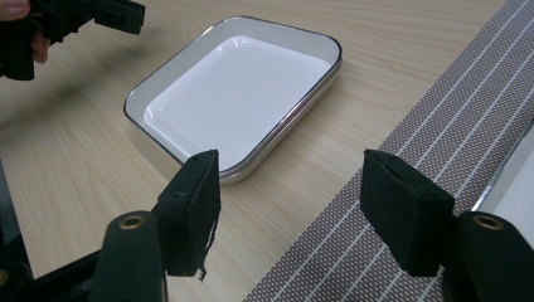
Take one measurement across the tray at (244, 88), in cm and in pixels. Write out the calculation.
Physical size ≈ 15.3 cm
Edge pixels: (170, 154), (288, 27)
Size in the image = √((288 - 170)² + (154 - 27)²) = 173 px
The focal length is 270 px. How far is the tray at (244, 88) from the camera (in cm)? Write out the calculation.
Distance from the camera = focal length · physical size / size in the image = 270 · 15.3 / 173 = 23.9 cm
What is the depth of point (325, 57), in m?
0.23
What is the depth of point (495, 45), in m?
0.20
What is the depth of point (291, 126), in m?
0.20
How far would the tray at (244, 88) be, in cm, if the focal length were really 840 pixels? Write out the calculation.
Distance from the camera = focal length · physical size / size in the image = 840 · 15.3 / 173 = 74.3 cm
